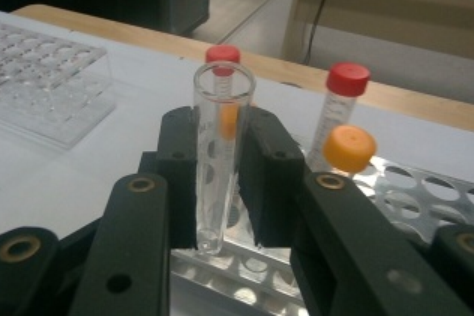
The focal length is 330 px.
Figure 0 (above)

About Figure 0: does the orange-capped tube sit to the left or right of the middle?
Right

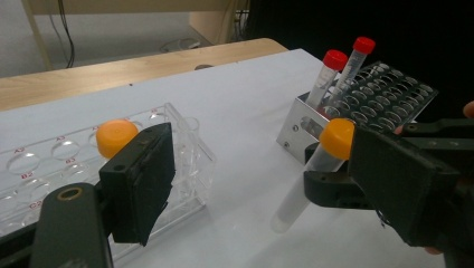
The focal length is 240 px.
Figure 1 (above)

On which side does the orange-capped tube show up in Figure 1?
Left

